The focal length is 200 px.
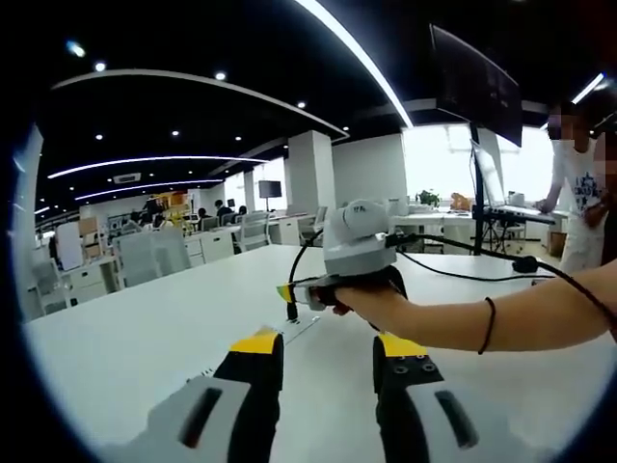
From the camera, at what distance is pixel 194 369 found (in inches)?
7.32

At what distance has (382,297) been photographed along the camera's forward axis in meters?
0.200

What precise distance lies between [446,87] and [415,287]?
0.613 metres

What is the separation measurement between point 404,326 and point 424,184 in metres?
4.615

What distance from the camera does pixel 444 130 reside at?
3.412m

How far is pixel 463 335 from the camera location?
0.454ft

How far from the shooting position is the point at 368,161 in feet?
15.782

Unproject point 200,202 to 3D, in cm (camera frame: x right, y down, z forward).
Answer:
(-397.6, -111.8, 555.8)

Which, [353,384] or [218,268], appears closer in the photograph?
[353,384]

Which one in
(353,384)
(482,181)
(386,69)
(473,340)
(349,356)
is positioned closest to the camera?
(473,340)

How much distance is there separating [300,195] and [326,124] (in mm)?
1639

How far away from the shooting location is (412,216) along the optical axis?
2062 millimetres

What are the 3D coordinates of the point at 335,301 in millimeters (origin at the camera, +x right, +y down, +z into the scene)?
(14, 78, 238)

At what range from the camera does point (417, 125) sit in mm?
3729

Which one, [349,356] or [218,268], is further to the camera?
[218,268]

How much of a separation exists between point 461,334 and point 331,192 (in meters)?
4.379

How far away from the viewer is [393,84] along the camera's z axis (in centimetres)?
248.6
